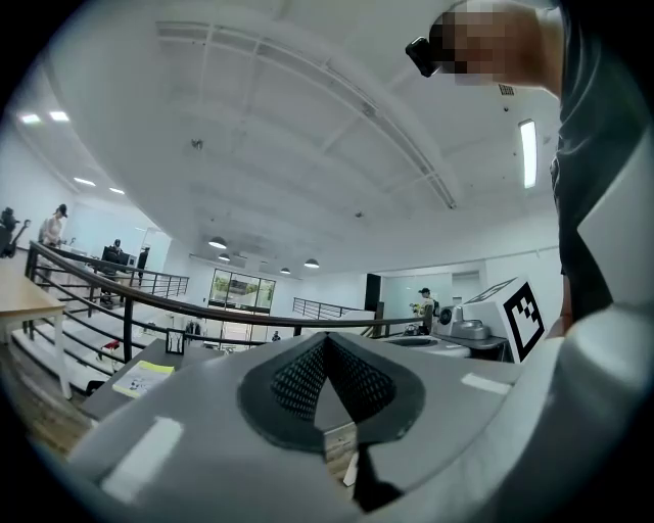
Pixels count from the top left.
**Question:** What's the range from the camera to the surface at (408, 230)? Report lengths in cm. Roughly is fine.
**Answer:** About 388 cm from the camera.

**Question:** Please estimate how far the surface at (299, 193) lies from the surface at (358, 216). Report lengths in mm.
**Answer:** About 1671 mm.

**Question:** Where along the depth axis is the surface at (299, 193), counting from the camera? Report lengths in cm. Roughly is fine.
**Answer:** 366 cm.

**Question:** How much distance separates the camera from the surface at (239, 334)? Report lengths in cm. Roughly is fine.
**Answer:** About 684 cm from the camera.

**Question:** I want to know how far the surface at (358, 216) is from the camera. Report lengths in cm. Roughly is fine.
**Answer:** The depth is 295 cm.

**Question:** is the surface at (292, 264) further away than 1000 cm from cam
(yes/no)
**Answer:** No

